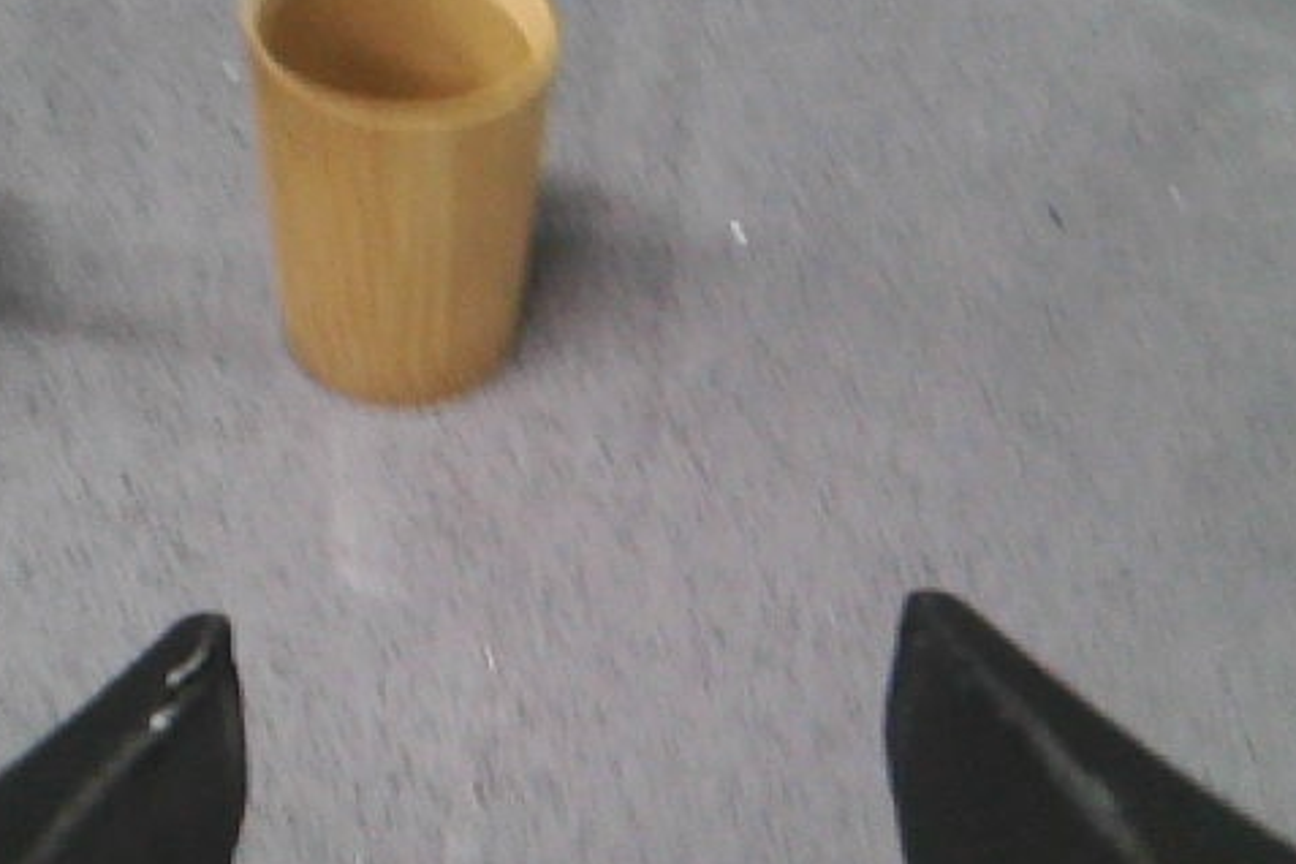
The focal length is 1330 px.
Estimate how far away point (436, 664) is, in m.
0.371
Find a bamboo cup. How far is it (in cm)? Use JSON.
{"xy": [403, 42], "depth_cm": 38.5}
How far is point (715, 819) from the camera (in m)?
0.352
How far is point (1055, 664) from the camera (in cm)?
39.1
